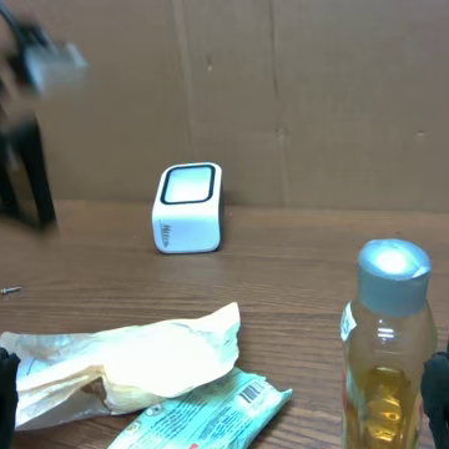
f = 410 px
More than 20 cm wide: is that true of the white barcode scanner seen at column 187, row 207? no
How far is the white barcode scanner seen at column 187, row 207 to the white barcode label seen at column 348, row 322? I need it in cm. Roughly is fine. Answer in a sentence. The white barcode label seen at column 348, row 322 lies at a distance from the white barcode scanner seen at column 187, row 207 of about 36 cm.
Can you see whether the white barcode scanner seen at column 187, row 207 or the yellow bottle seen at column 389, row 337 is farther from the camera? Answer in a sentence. Between the yellow bottle seen at column 389, row 337 and the white barcode scanner seen at column 187, row 207, the one that lies farther from the camera is the white barcode scanner.
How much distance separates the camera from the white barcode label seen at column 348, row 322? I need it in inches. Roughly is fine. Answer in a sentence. The distance between the lens and the white barcode label seen at column 348, row 322 is 8 in.
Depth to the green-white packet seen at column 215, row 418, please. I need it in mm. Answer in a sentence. From the viewpoint of this photo, the green-white packet seen at column 215, row 418 is 276 mm away.
